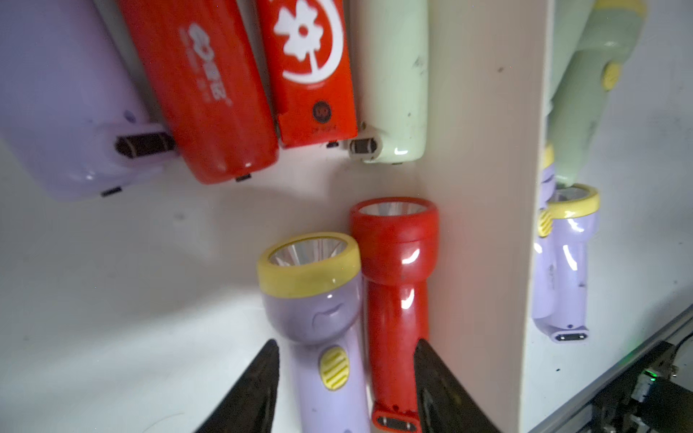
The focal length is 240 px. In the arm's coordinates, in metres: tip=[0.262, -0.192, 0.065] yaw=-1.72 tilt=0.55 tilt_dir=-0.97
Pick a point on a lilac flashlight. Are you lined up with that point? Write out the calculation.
Lilac flashlight: at (319, 319)
Going straight down, the gripper lands at: (337, 337)
Gap right in the picture ≈ -0.010 m
Gap up in the picture ≈ 0.012 m
Picture right, in the arm's axes = (cos(yaw), sin(yaw)) = (cos(-1.72), sin(-1.72)) = (-0.149, -0.989)
Picture up, in the arm's axes = (-sin(yaw), cos(yaw)) = (0.989, -0.149)
Move = gap right · picture right + gap up · picture up = -0.010 · (-0.149, -0.989) + 0.012 · (0.989, -0.149) = (0.013, 0.008) m
New position = tip + move = (0.262, -0.192) + (0.013, 0.008) = (0.275, -0.184) m
Distance to move = √(0.013² + 0.008²) = 0.015 m
Lined up (within 0.02 m)? 0.015 < 0.02, so yes
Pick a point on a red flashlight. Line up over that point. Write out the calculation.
Red flashlight: at (397, 262)
Going straight down, the gripper lands at: (337, 337)
Gap right in the picture ≈ 0.029 m
Gap up in the picture ≈ 0.028 m
Picture right, in the arm's axes = (cos(yaw), sin(yaw)) = (cos(-1.72), sin(-1.72)) = (-0.149, -0.989)
Picture up, in the arm's axes = (-sin(yaw), cos(yaw)) = (0.989, -0.149)
Move = gap right · picture right + gap up · picture up = 0.029 · (-0.149, -0.989) + 0.028 · (0.989, -0.149) = (0.023, -0.033) m
New position = tip + move = (0.262, -0.192) + (0.023, -0.033) = (0.285, -0.225) m
Distance to move = √(0.023² + (-0.033)²) = 0.040 m
Already lined up (within 0.02 m)? 0.040 ≥ 0.02, so no
